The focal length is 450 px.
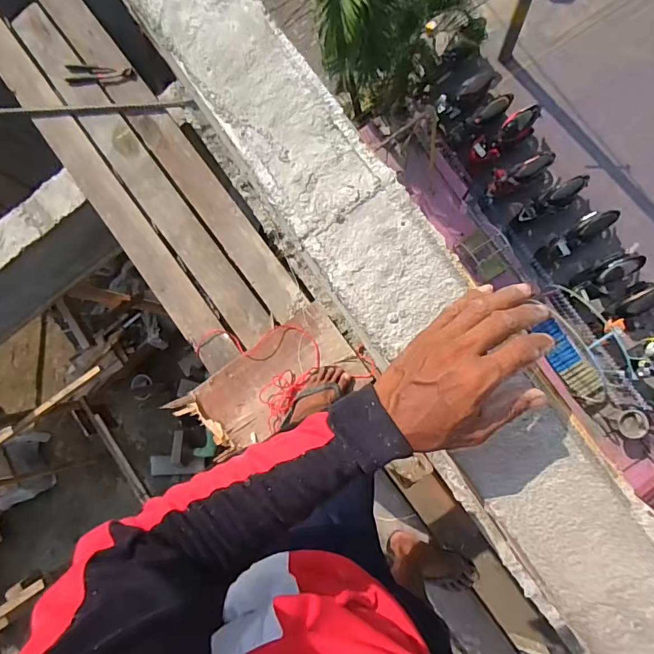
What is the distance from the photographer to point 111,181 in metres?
1.369

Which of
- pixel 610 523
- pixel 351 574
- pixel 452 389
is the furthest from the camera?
pixel 351 574

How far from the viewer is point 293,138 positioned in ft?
1.621

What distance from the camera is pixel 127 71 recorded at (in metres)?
1.382

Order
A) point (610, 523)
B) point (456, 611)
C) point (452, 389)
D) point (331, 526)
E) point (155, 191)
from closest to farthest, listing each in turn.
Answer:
point (452, 389) → point (610, 523) → point (331, 526) → point (456, 611) → point (155, 191)

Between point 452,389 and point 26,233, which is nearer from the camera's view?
point 452,389

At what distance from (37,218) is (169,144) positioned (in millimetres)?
498

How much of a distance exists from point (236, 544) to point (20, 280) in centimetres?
153.9

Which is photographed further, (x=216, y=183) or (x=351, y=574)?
(x=216, y=183)

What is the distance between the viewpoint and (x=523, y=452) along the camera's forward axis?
0.445 m

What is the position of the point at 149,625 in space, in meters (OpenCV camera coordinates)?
(-0.096, 0.161, 0.244)

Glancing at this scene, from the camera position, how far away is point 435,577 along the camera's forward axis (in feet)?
3.967

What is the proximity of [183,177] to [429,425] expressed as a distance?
4.055 ft

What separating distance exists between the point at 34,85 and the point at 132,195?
20.05 inches

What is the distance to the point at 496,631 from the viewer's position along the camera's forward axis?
119.8 cm

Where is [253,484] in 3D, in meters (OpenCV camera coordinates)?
(-0.059, 0.125, 0.358)

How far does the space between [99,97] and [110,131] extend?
0.346 ft

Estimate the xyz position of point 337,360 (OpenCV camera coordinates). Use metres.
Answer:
(0.029, 0.096, 1.274)

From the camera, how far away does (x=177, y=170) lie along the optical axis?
1356mm

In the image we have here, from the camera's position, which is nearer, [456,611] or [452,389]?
[452,389]

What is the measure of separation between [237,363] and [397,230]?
89.9 cm

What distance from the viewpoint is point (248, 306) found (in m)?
1.313

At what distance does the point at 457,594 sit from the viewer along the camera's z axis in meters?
1.191
